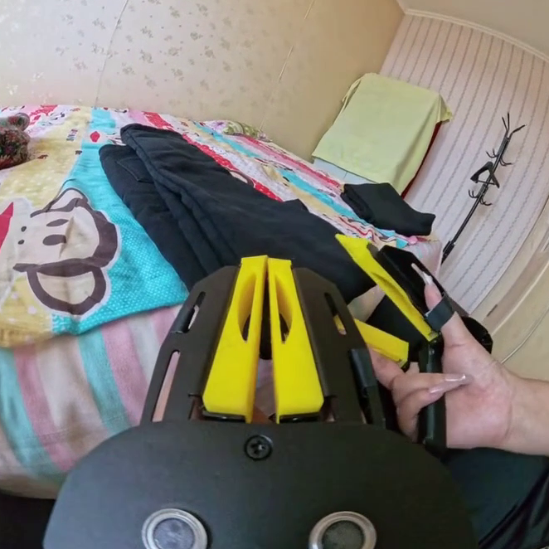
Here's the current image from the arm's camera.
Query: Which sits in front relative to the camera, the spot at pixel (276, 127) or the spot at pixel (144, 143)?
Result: spot at pixel (144, 143)
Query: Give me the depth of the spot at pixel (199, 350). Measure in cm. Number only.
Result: 7.4
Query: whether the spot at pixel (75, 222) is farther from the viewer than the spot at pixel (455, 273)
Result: no
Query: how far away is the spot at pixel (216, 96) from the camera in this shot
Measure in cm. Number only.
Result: 142.0
